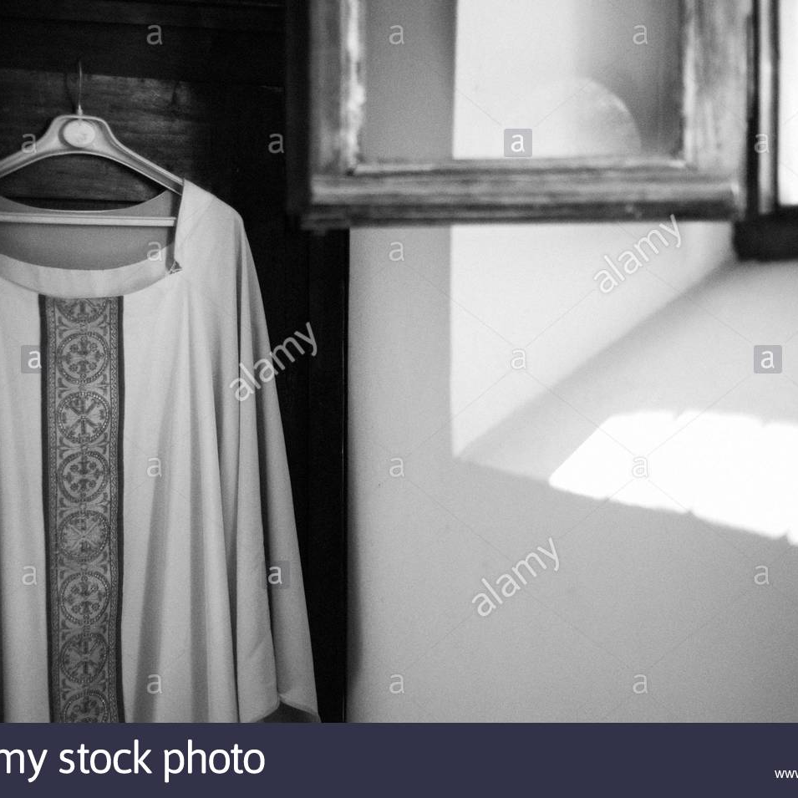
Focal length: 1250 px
Euclidean distance the embroidered orfrey band seen at <83, 505> to the wooden clothes hanger seen at <79, 144>:
0.57 metres
width across the embroidered orfrey band:
0.11 metres
range to the embroidered orfrey band:
1.96 metres
